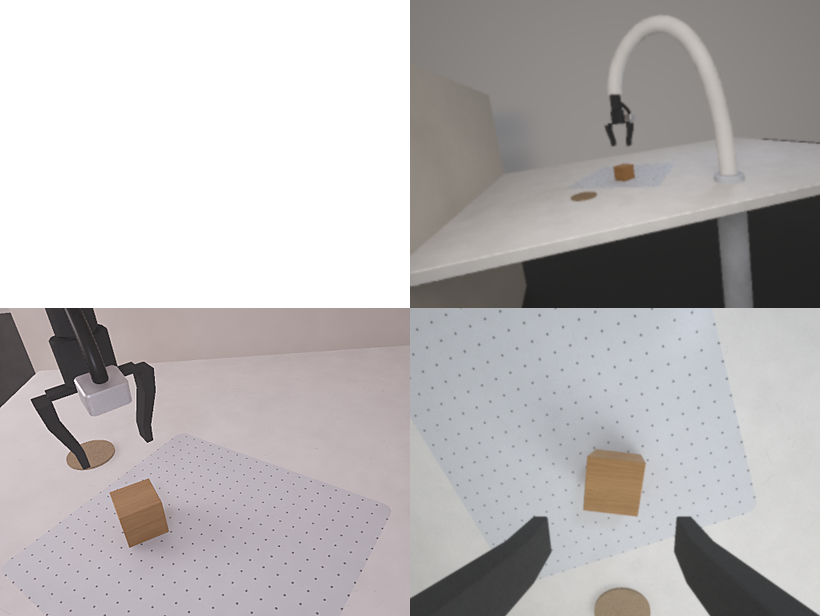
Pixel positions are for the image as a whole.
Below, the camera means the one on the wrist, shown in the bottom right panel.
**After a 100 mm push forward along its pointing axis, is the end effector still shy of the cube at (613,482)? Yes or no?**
No

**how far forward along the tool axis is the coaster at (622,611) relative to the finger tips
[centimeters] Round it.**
13

